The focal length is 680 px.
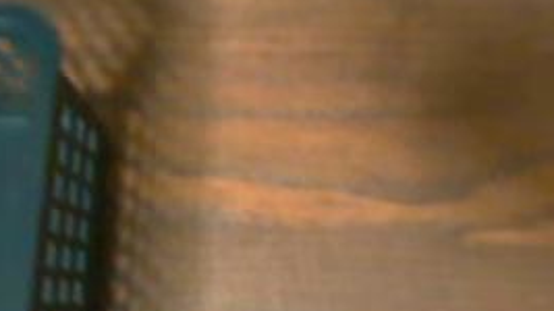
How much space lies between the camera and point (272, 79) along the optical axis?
297mm

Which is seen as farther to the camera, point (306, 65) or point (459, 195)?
point (306, 65)

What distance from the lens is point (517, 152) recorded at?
10.85 inches

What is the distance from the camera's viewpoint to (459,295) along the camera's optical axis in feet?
0.870

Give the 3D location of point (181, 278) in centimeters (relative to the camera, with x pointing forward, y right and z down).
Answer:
(28.2, -4.0, 5.2)

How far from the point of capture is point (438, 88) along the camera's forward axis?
287 millimetres

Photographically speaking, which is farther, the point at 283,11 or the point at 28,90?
the point at 283,11

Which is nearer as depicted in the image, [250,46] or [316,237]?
[316,237]

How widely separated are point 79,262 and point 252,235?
2.76 inches

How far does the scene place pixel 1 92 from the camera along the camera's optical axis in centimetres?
27.9

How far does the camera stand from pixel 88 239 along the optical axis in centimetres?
27.3

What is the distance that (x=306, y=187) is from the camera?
0.284 meters

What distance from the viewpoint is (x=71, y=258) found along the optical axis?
25.4cm

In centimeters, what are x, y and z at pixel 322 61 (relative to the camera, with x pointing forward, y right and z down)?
(29.6, 2.0, -4.1)

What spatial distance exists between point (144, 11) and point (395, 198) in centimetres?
14.3

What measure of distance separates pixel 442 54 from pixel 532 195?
2.76 inches

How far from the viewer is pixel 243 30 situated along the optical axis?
30.5 cm

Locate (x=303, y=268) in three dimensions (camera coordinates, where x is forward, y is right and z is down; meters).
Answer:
(0.276, 0.011, 0.047)

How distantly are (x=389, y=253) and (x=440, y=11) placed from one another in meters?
0.108

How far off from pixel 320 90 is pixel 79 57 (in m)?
0.113

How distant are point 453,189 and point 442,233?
1.9 cm
